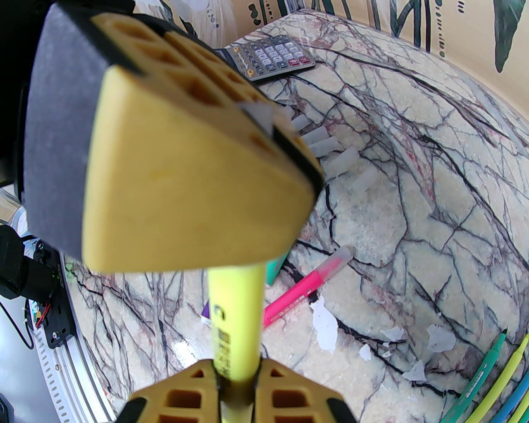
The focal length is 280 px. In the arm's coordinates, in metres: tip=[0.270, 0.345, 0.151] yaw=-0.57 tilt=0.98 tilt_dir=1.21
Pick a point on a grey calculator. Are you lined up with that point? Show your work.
Grey calculator: pixel (272, 56)
Spot straight below the gripper: (244, 351)
Error right in the image ≈ 0.014 m
Error up in the image ≈ 0.412 m
Image right, in the arm's axes = (cos(yaw), sin(yaw)) = (cos(-0.57), sin(-0.57)) = (0.842, -0.540)
Image up, in the arm's axes = (-sin(yaw), cos(yaw)) = (0.540, 0.842)
Move = error right * image right + error up * image up = 0.014 * (0.842, -0.540) + 0.412 * (0.540, 0.842) = (0.234, 0.339) m
New position = tip + move = (0.270, 0.345) + (0.234, 0.339) = (0.504, 0.684) m
Length of the move = sqrt(0.234^2 + 0.339^2) = 0.412 m
Lined up (within 0.02 m)? 0.412 >= 0.02, so no
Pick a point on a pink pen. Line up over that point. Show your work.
Pink pen: pixel (342, 256)
Spot straight below the gripper: (244, 351)
Error right in the image ≈ 0.049 m
Error up in the image ≈ 0.075 m
Image right, in the arm's axes = (cos(yaw), sin(yaw)) = (cos(-0.57), sin(-0.57)) = (0.842, -0.540)
Image up, in the arm's axes = (-sin(yaw), cos(yaw)) = (0.540, 0.842)
Move = error right * image right + error up * image up = 0.049 * (0.842, -0.540) + 0.075 * (0.540, 0.842) = (0.082, 0.037) m
New position = tip + move = (0.270, 0.345) + (0.082, 0.037) = (0.352, 0.382) m
Length of the move = sqrt(0.082^2 + 0.037^2) = 0.090 m
Lined up before the move (within 0.02 m)? 0.090 >= 0.02, so no
